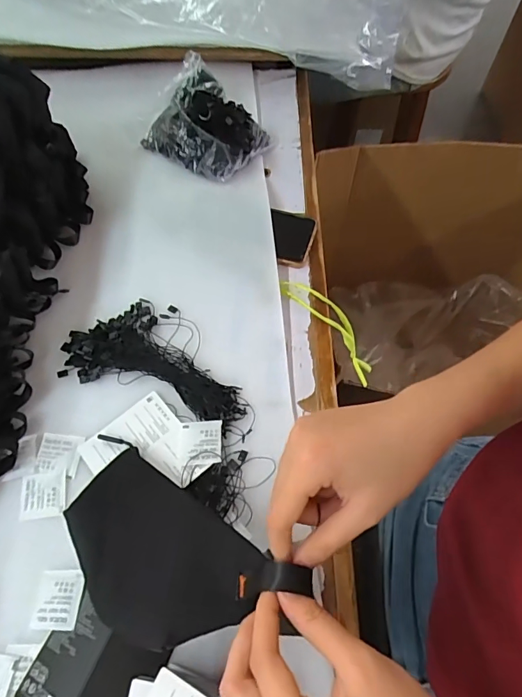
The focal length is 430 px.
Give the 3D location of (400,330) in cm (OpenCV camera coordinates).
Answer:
(38.7, -5.1, 120.1)

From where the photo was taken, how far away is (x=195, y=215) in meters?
0.556

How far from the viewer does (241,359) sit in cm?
45.8

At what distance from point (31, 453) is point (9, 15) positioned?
0.796 meters

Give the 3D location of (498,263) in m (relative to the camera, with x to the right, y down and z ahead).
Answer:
(0.633, -0.226, 1.152)

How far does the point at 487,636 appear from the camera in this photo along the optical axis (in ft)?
0.919

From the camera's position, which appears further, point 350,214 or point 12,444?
point 350,214

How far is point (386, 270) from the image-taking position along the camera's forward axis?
1.174 meters

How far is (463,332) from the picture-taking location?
1.057 metres

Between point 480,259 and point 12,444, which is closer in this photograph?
point 12,444

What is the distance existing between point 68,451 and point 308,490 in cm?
26.9

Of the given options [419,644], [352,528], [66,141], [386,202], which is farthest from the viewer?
[386,202]

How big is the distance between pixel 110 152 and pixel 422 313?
87.1cm

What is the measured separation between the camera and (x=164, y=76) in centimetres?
65.5

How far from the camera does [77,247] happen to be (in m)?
0.536

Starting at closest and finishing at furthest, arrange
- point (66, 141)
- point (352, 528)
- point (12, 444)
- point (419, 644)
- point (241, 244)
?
point (352, 528) < point (419, 644) < point (12, 444) < point (241, 244) < point (66, 141)

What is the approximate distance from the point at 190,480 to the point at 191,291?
21.3 centimetres

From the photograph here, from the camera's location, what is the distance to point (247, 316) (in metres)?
0.483

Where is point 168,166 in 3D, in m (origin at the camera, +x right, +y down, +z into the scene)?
(-0.129, -0.254, 0.604)

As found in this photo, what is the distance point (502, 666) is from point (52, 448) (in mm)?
392

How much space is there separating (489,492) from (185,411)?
271 millimetres

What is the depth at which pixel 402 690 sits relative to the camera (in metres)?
0.215

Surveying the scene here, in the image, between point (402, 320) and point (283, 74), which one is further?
point (402, 320)
